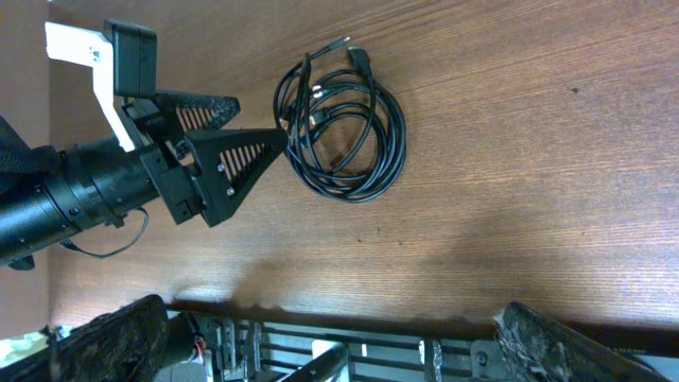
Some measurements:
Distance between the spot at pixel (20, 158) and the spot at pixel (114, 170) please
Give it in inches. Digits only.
1.9
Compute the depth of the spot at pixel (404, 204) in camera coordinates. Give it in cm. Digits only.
37.0
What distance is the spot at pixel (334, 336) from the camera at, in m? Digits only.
0.385
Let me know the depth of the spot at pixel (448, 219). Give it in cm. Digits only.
34.6
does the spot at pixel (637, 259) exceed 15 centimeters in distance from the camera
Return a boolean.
true
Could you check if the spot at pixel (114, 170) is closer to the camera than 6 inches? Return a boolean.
false
